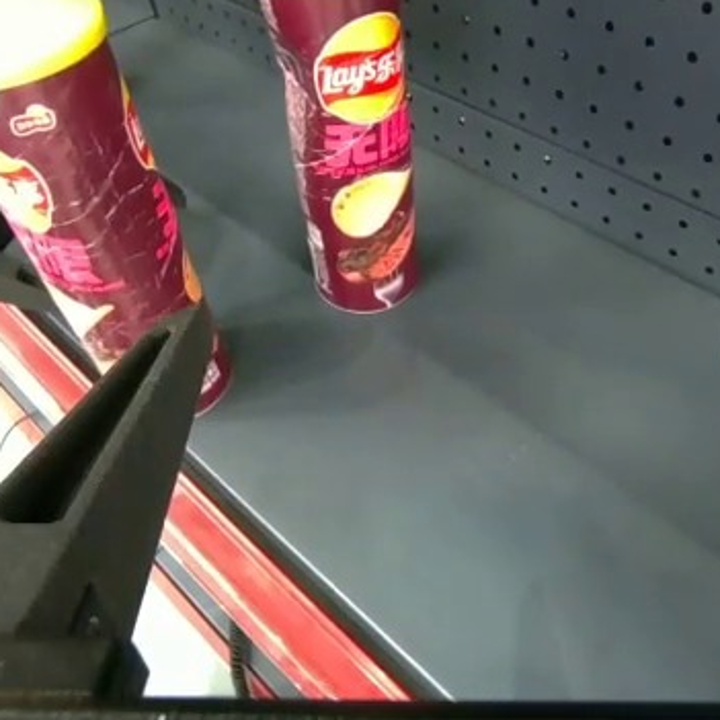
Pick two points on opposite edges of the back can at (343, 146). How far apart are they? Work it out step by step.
True size ≈ 5.8 cm
Endpoints: (293, 149), (412, 142)
Size in the image = √((412 − 293)² + (149 − 142)²) = 119 px
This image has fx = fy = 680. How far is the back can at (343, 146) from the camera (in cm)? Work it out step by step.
Depth = focal length × true size ÷ size in the image = 680 × 5.8 ÷ 119 = 33.1 cm
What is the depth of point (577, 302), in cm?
41.1
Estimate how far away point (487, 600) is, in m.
0.295
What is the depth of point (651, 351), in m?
0.385
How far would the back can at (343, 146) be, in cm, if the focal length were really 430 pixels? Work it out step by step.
Depth = focal length × true size ÷ size in the image = 430 × 5.8 ÷ 119 = 21.0 cm
